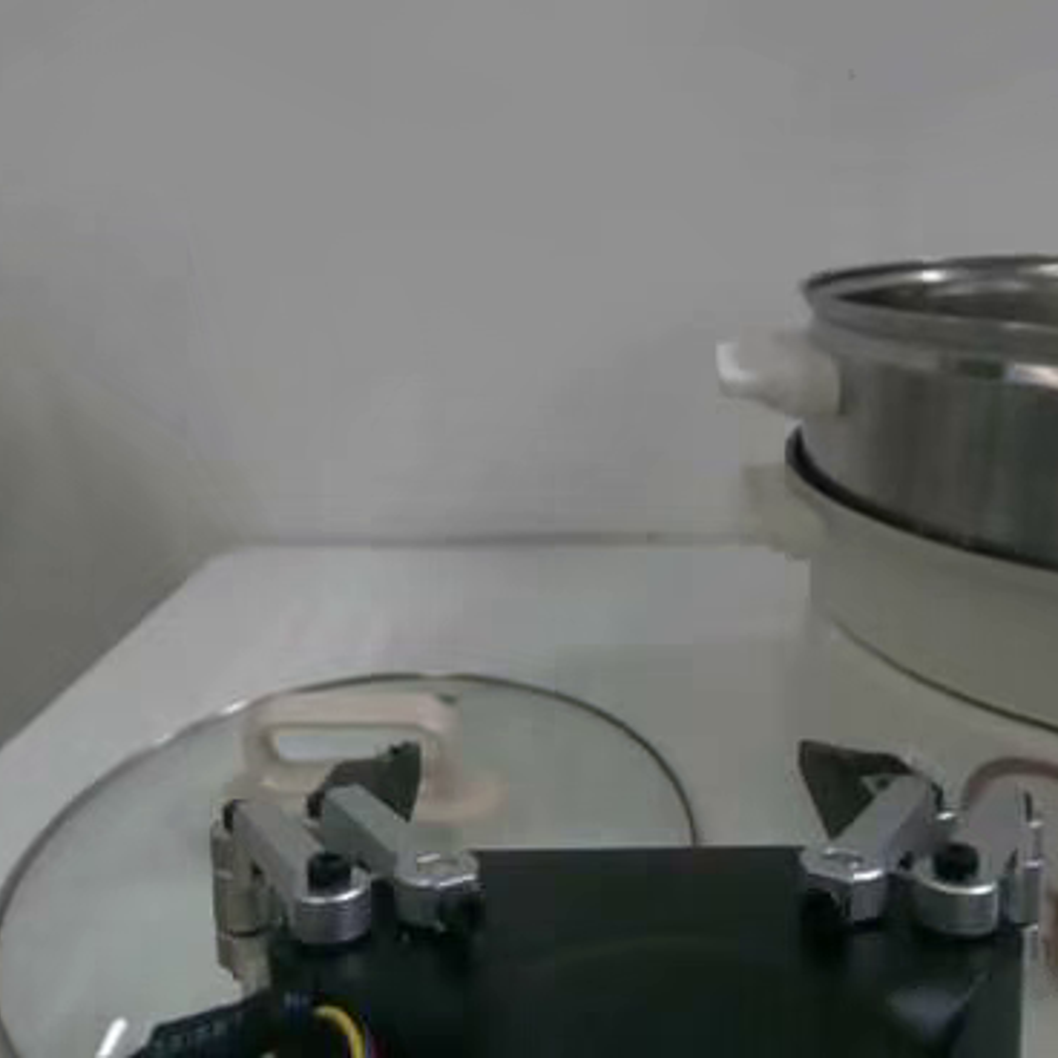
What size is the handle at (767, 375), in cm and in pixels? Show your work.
Real size ≈ 4.4 cm
Endpoints: (720, 375), (838, 375)
Size in the image = 838 - 720 = 118 px
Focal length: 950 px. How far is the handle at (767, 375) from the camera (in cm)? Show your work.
Depth = focal length × real size / size in the image = 950 × 4.4 / 118 = 35.4 cm
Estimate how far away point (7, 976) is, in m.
0.34
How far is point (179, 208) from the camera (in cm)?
66.6
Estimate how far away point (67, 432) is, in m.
0.73
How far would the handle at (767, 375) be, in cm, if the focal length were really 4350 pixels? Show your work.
Depth = focal length × real size / size in the image = 4350 × 4.4 / 118 = 162.2 cm
